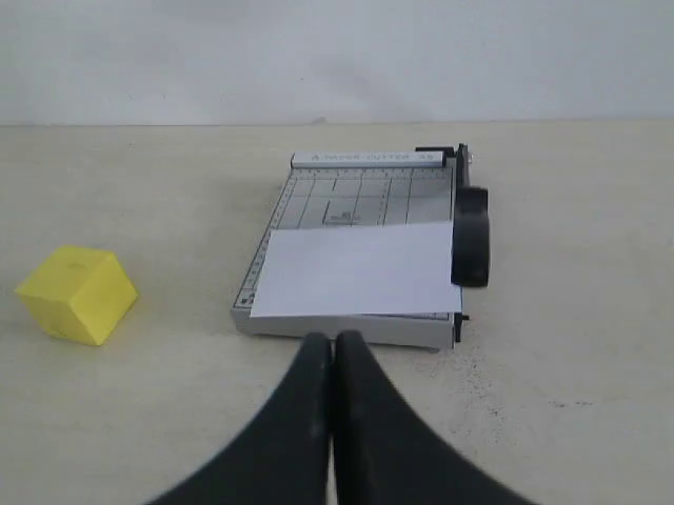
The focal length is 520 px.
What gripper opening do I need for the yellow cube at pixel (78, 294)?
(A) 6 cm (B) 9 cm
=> (B)
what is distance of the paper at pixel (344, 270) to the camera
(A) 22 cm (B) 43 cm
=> (B)
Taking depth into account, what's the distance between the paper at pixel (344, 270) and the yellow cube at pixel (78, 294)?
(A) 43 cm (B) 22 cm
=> (B)
